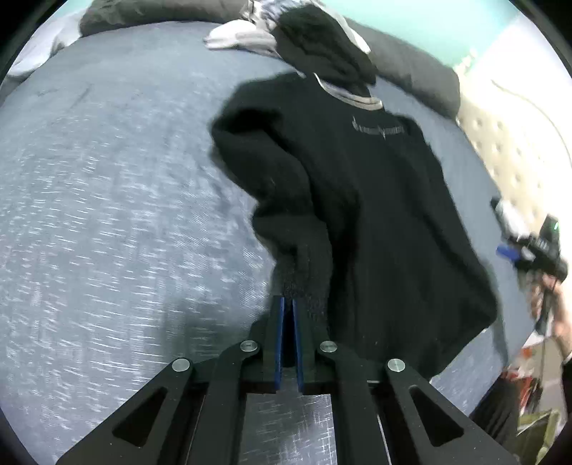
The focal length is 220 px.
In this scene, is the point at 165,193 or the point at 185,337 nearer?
the point at 185,337

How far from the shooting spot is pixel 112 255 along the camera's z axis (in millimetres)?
131

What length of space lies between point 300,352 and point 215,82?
37.3 cm

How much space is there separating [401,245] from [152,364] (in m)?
0.263

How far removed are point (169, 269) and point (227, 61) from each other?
41.8 centimetres

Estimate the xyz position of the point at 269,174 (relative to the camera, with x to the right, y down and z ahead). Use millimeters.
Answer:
(-15, -60, 184)

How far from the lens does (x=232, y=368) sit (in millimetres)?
64

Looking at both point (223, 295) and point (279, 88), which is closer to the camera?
point (223, 295)

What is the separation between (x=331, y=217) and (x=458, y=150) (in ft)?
3.023

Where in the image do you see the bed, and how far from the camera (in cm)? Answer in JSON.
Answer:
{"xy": [125, 197], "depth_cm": 15.1}

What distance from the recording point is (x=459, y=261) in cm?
24.7

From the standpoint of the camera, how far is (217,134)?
196mm

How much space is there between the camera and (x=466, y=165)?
2.100 ft

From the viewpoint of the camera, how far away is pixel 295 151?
0.212m

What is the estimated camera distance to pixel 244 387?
0.062 metres

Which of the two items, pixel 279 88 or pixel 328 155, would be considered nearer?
pixel 328 155

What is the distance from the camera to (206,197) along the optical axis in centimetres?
18.3

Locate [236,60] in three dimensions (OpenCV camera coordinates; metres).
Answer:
(-0.104, -0.377, 0.328)
